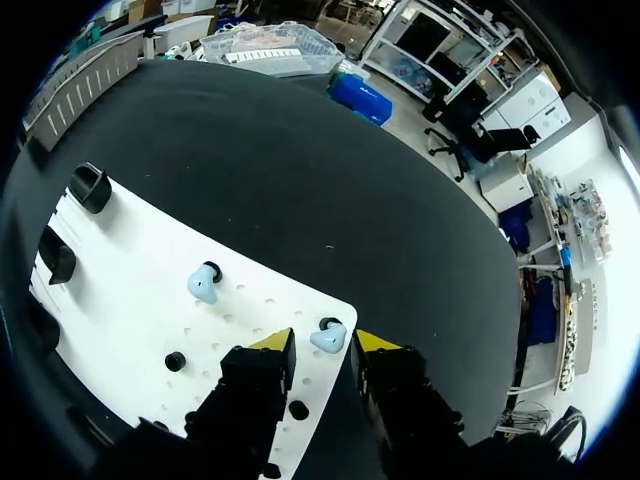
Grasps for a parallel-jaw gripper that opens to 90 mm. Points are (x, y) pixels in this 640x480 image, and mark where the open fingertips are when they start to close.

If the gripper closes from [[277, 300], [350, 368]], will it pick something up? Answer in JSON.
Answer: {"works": true}

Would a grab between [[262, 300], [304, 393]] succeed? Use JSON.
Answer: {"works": false, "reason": "slips"}

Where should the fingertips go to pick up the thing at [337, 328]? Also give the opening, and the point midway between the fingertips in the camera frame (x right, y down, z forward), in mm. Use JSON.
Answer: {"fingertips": [[300, 316], [332, 355]], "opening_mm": 32, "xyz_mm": [-4, 52, 120]}

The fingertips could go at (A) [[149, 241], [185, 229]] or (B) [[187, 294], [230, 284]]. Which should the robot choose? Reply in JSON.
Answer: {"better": "B", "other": "misses"}

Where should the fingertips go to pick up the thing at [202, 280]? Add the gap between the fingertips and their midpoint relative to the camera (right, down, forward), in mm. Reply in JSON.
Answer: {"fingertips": [[180, 292], [237, 285]], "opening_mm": 36, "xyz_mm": [-67, 22, 107]}

